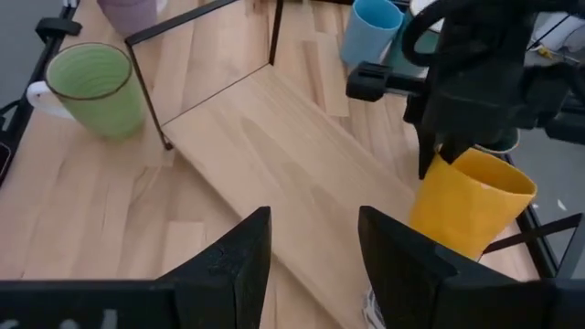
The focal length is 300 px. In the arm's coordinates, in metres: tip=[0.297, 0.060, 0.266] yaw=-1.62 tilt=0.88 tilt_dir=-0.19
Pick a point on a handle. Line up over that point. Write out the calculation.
Handle: pixel (37, 90)
Spot straight below the gripper: (261, 295)
Offset right in the image ≈ -0.269 m
Offset up in the image ≈ 0.200 m
Image right, in the arm's axes = (cos(yaw), sin(yaw)) = (cos(-1.62), sin(-1.62)) = (-0.049, -0.999)
Image up, in the arm's axes = (-sin(yaw), cos(yaw)) = (0.999, -0.049)
Move = offset right × image right + offset up × image up = -0.269 × (-0.049, -0.999) + 0.200 × (0.999, -0.049) = (0.213, 0.259) m
Goal = tip + move = (0.297, 0.060) + (0.213, 0.259) = (0.510, 0.319) m
Length of the move = √(0.213² + 0.259²) = 0.335 m
Already lined up (within 0.02 m)? 0.335 ≥ 0.02, so no
